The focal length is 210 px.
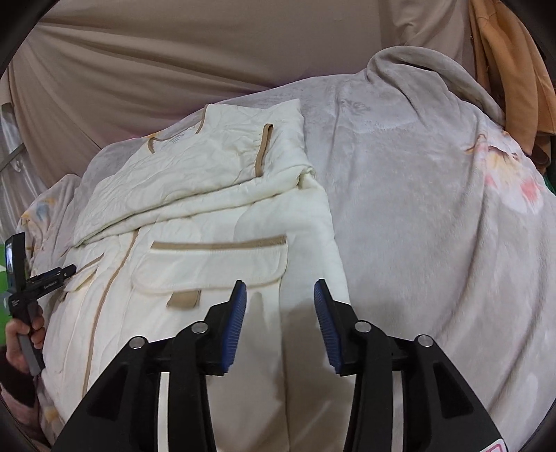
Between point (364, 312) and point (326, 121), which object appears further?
point (326, 121)

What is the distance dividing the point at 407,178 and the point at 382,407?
0.232 metres

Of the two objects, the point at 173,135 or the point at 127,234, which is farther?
the point at 173,135

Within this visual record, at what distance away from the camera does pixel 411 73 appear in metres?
0.289

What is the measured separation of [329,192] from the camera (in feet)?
0.715

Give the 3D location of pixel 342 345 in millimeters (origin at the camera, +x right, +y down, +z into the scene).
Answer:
(23, 40, 69)

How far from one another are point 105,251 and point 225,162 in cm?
20.5

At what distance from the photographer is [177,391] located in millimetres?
45

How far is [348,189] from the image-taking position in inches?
8.53

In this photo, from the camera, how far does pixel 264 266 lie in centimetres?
15.2

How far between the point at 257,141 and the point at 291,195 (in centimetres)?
9.6

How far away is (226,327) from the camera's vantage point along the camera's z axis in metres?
0.079

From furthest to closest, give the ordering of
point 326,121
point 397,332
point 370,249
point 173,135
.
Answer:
point 173,135 > point 326,121 > point 370,249 > point 397,332

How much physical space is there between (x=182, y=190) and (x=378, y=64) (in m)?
0.459

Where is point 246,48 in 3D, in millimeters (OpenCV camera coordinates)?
(-80, -447, 380)

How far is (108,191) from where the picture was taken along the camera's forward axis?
0.293m

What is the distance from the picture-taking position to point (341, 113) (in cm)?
31.4
